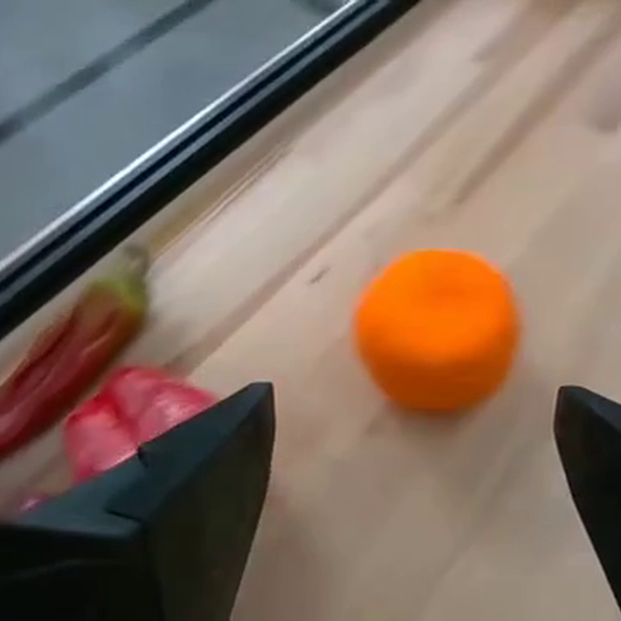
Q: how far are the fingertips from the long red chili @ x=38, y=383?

23.4 centimeters from the fingertips.

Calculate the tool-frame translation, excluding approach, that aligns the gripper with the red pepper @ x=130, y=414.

The alignment correction needed for the red pepper @ x=130, y=414 in the gripper's own frame is 11.7 centimeters to the left and 6.8 centimeters down.

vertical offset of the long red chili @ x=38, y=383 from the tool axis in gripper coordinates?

The TCP, moving up or down in the end effector's frame to center on the long red chili @ x=38, y=383, needs to go 6.7 centimeters down.

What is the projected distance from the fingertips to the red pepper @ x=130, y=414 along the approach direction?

Approximately 11.5 centimeters.

